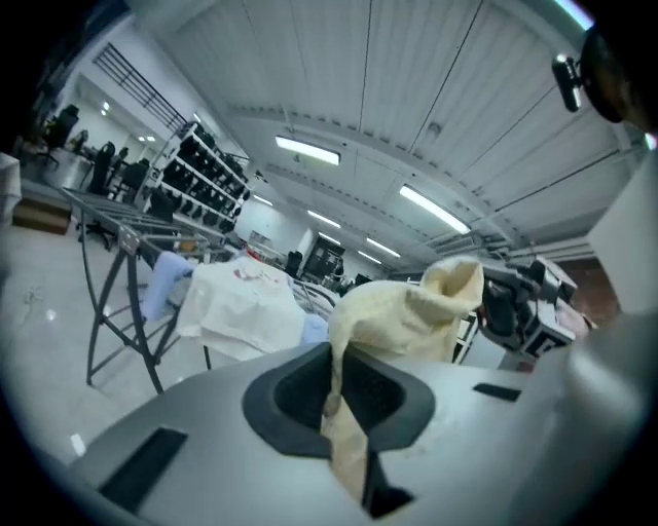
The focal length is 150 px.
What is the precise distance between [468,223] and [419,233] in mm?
1415

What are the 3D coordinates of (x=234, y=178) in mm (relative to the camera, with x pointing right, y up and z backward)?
(-2063, 1849, -2730)

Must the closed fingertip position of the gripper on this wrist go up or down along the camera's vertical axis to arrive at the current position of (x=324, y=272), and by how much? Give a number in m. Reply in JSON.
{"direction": "down", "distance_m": 0.246}

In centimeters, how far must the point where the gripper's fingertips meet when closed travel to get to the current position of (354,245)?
541.7

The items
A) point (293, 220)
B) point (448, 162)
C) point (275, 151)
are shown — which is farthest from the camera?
point (293, 220)

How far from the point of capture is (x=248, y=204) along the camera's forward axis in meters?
4.95

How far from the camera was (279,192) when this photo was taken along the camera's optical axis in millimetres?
4815

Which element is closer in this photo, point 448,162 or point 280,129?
point 448,162

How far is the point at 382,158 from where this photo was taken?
2.05m

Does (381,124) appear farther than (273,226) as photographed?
No

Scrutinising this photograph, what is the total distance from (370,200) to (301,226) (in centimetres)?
243.2

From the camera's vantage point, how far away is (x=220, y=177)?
2.40 meters

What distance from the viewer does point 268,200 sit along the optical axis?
493.7cm

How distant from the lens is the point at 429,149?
4.830 feet

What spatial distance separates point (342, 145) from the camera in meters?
2.16

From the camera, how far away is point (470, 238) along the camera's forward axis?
2.22 meters

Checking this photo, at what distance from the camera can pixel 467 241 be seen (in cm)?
232.2

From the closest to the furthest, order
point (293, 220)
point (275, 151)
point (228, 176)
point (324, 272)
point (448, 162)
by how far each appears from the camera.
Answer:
1. point (448, 162)
2. point (228, 176)
3. point (275, 151)
4. point (293, 220)
5. point (324, 272)

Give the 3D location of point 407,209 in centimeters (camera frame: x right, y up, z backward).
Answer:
(160.6, 118.0, -297.8)

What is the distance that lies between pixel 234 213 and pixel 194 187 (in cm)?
128.0

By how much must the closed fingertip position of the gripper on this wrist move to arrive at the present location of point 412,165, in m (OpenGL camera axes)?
(1.056, 1.354, -1.581)

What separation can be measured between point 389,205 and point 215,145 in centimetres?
374.0

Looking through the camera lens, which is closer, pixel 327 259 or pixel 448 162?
pixel 448 162

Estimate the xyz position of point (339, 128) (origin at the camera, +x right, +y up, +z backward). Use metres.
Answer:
(0.115, 1.934, -1.778)

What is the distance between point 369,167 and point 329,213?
2.56 m

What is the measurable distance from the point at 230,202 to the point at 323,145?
2343 mm

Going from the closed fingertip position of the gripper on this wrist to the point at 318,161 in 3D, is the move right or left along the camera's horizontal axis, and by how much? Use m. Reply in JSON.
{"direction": "left", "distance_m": 0.294}
